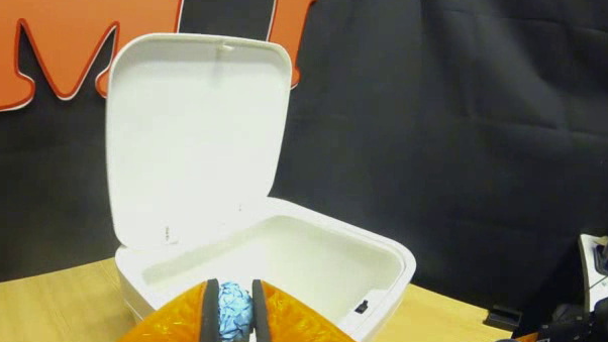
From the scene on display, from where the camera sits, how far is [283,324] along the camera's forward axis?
0.347ft

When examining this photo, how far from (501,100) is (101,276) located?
1057mm

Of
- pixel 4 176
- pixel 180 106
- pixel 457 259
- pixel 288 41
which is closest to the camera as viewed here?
pixel 180 106

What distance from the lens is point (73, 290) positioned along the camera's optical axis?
45.1 centimetres

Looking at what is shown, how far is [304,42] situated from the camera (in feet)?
2.384

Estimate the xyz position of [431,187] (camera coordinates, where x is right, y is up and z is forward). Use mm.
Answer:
(383, -59, 912)

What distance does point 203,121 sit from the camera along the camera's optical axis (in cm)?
26.5

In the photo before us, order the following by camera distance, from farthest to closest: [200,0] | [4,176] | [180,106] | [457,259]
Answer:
1. [457,259]
2. [200,0]
3. [4,176]
4. [180,106]

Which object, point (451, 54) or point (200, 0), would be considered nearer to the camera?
point (200, 0)

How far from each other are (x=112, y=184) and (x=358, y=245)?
0.768ft

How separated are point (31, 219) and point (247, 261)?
37.5 cm

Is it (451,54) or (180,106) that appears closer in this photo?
(180,106)

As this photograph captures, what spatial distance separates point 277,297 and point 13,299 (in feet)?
1.941

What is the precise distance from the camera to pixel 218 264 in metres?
0.323

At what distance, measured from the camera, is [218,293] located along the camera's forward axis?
126 mm

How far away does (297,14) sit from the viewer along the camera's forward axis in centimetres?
66.8

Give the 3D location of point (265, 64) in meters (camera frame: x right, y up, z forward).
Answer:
(-0.034, 0.116, 0.291)

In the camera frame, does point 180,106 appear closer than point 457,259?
Yes

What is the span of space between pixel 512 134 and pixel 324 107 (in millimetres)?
552

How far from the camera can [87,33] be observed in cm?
34.2

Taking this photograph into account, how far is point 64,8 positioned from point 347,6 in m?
0.733

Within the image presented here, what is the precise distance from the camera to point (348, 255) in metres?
0.323

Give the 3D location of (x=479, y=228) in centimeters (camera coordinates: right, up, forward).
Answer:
(52.0, -19.4, 83.7)
